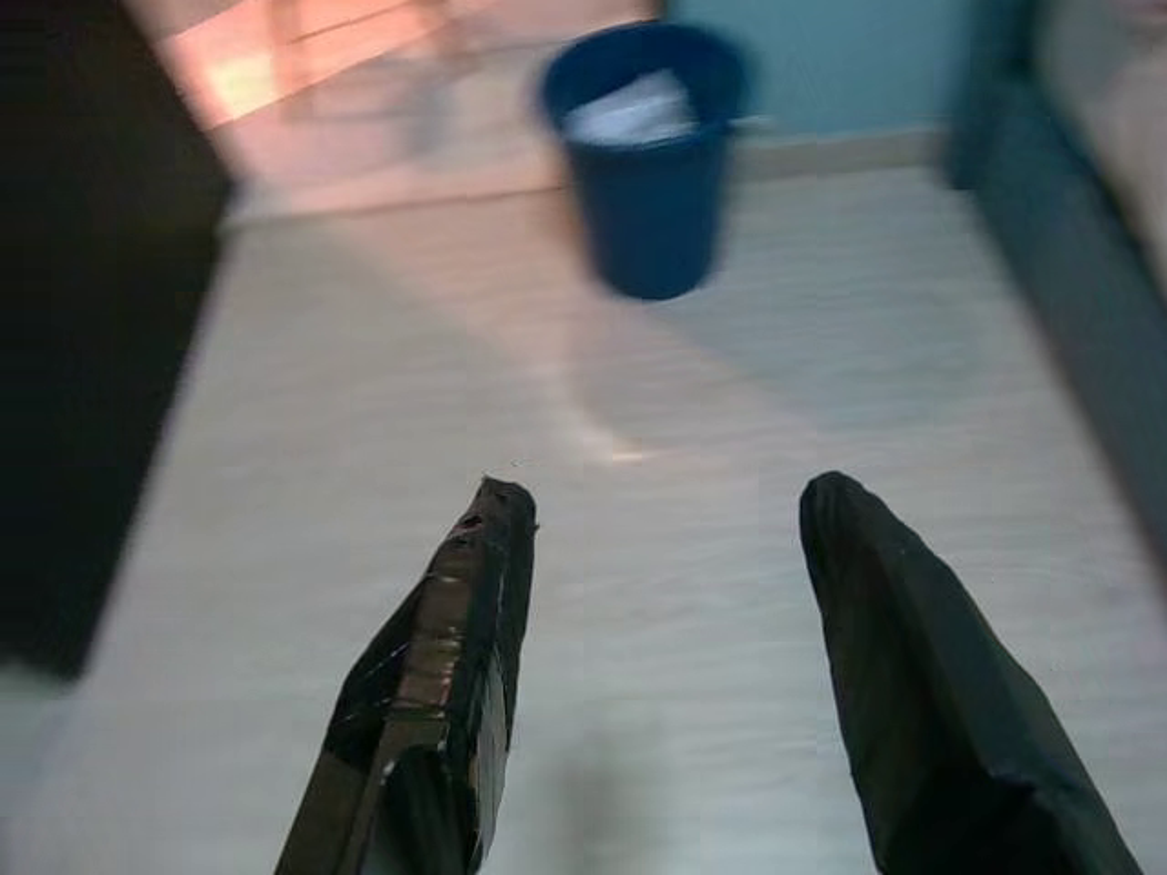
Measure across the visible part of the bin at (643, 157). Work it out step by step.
Actual span ≈ 21.3 cm
Endpoints: (559, 141), (726, 173)
Span in the image = √((726 − 559)² + (173 − 141)²) = 170 px
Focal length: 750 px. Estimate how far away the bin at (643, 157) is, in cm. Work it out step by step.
Distance = focal length × actual span ÷ span in the image = 750 × 21.3 ÷ 170 = 94.0 cm
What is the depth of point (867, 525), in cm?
8.5
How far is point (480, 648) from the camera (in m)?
0.07
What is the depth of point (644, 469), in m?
0.94
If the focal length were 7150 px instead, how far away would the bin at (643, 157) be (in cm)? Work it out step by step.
Distance = focal length × actual span ÷ span in the image = 7150 × 21.3 ÷ 170 = 895.9 cm
